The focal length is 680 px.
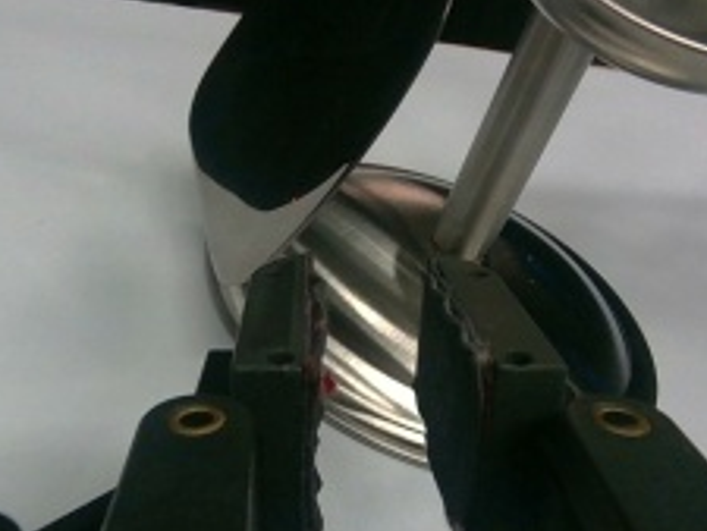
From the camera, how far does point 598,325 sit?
8.97 inches

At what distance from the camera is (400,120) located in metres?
0.330

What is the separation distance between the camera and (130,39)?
314 mm

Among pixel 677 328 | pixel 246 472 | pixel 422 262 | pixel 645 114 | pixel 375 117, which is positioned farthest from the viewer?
pixel 645 114

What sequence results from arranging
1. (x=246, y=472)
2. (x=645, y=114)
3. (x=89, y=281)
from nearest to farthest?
1. (x=246, y=472)
2. (x=89, y=281)
3. (x=645, y=114)

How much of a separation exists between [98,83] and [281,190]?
0.158 m

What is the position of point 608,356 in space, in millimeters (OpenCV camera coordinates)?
(79, 29, 218)

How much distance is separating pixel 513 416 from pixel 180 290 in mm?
135

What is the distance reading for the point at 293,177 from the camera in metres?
0.153

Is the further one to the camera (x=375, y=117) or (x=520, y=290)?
(x=520, y=290)

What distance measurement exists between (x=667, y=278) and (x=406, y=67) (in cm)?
19.4

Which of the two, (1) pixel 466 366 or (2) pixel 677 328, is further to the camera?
(2) pixel 677 328

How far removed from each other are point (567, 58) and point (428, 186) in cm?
9.6

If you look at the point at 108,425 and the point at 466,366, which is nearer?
the point at 466,366

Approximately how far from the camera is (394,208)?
0.242m

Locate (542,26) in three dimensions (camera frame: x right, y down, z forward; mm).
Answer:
(45, -58, 170)

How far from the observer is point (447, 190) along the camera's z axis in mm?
267

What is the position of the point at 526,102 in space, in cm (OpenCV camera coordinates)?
(4.3, -4.1, 17.8)

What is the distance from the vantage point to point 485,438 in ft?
0.249

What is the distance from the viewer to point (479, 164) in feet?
0.627

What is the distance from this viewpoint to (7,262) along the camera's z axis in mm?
180

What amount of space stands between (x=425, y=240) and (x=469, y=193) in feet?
0.122
